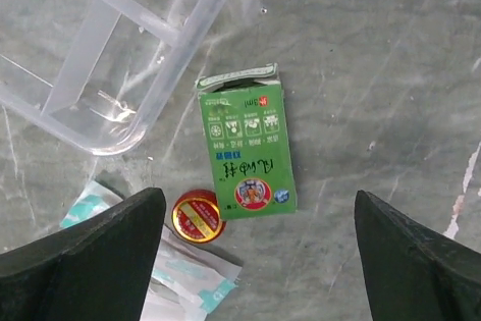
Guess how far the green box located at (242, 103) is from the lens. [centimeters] That's 15.5 cm.
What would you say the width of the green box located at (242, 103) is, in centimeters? Maybe 3.2 cm.
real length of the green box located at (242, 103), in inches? 2.4 in, roughly.
